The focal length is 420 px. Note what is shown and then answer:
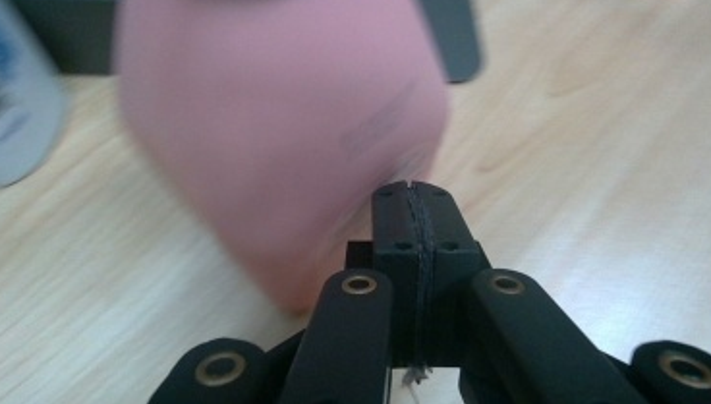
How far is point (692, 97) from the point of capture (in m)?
0.202

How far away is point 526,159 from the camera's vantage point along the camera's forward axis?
182mm

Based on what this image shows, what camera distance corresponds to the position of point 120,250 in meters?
0.159

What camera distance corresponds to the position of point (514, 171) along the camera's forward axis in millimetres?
179

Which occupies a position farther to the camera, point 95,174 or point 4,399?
point 95,174

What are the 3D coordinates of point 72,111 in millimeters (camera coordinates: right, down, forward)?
(-124, -40, 186)

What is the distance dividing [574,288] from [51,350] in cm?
18.7

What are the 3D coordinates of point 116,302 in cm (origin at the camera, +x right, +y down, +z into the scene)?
(-8.4, 3.6, 15.0)

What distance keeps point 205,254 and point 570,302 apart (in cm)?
13.8

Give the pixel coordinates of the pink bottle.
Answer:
(279, 118)

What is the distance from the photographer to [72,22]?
0.167 metres

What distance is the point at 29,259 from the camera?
0.156m

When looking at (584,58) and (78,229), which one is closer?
(78,229)

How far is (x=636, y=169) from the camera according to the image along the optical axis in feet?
0.598

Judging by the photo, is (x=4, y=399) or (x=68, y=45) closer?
(x=4, y=399)

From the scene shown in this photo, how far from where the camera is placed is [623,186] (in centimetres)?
17.8

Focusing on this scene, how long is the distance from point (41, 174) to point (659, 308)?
24.8 cm

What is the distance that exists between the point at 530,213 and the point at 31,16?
210 millimetres
